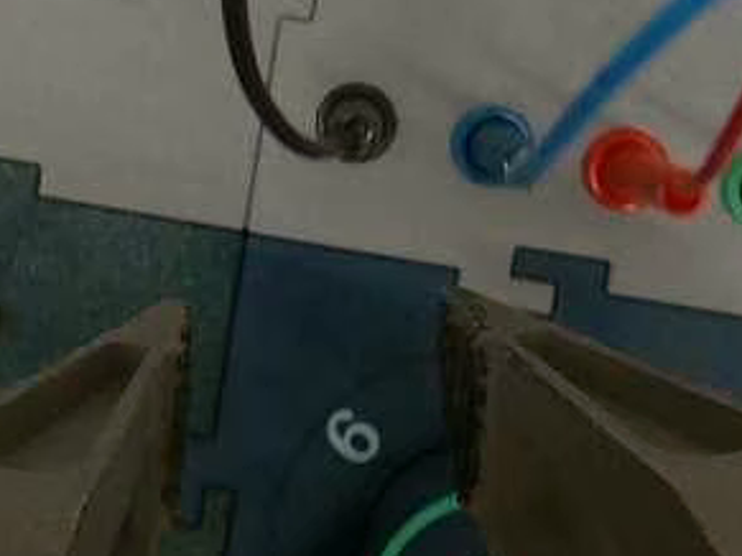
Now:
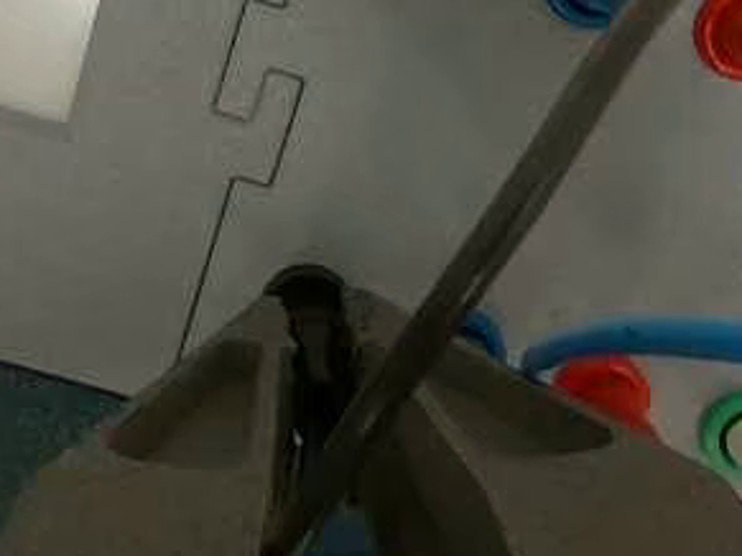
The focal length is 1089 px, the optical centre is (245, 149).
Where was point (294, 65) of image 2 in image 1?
out of view
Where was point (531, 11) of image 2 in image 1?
out of view
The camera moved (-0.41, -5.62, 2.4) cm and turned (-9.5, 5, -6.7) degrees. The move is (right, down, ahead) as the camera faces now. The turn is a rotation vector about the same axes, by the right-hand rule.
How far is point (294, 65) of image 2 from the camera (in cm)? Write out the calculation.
In image 1: out of view, so can't triangulate
Depth ≈ 14.9 cm
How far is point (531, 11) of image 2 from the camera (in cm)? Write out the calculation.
In image 1: out of view, so can't triangulate
Depth ≈ 14.7 cm
